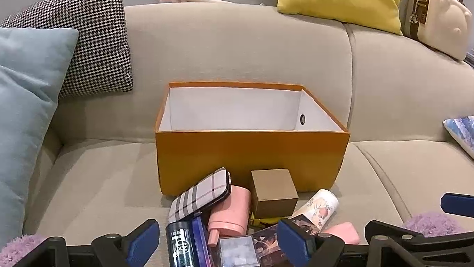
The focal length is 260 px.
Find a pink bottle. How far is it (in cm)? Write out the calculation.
Pixel: (229, 215)
Endpoints: (210, 214), (248, 219)
Span in the image = sqrt((248 - 210)^2 + (219 - 214)^2) = 38 px
Physical span ≈ 5.0 cm
Distance from the camera = focal length * physical span / span in the image = 260 * 5.0 / 38 = 34.2 cm
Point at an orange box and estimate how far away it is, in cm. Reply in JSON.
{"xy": [296, 135], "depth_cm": 35.5}
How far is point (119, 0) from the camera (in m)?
0.407
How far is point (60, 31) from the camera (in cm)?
36.0
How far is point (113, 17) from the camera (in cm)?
40.8
